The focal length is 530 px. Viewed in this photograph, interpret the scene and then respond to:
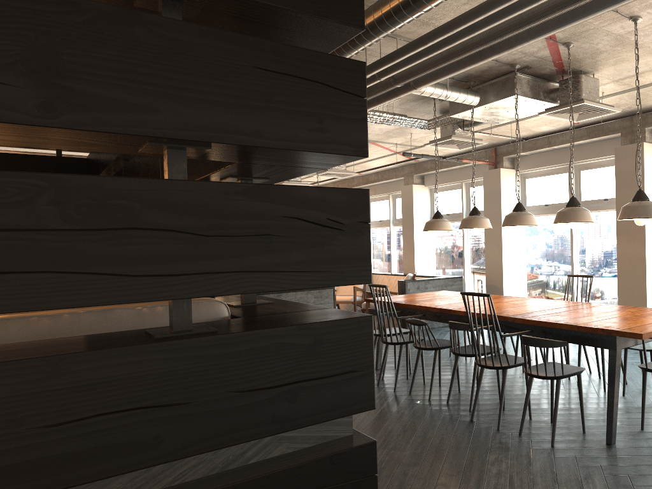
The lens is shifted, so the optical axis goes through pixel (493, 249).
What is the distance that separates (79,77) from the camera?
3.78 feet

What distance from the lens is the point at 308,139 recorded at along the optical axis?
1.49m

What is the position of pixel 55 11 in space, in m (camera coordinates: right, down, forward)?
(-0.93, -0.51, 1.13)

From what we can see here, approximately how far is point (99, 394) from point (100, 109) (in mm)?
631

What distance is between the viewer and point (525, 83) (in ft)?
17.6

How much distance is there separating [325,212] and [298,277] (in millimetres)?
198

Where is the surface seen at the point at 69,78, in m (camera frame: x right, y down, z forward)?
(-0.92, -0.37, 1.14)

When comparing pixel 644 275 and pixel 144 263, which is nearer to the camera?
pixel 144 263

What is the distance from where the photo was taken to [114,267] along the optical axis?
47.0 inches

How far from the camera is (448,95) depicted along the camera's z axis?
205 inches

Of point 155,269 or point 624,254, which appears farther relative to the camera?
point 624,254

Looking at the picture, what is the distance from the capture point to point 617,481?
3.09 metres

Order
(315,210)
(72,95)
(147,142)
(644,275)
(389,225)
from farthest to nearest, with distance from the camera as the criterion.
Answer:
1. (389,225)
2. (644,275)
3. (315,210)
4. (147,142)
5. (72,95)

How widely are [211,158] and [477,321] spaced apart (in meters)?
3.40

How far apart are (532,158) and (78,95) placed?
8.08m

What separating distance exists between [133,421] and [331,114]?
920 millimetres

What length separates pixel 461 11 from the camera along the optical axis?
152 inches

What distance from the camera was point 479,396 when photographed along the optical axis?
190 inches

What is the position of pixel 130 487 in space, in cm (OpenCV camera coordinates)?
(-86, 56, 125)

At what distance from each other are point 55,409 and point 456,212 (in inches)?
388

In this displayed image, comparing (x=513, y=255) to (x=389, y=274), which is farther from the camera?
(x=389, y=274)

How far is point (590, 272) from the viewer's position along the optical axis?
836cm

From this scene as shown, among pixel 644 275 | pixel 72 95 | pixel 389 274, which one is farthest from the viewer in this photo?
pixel 389 274
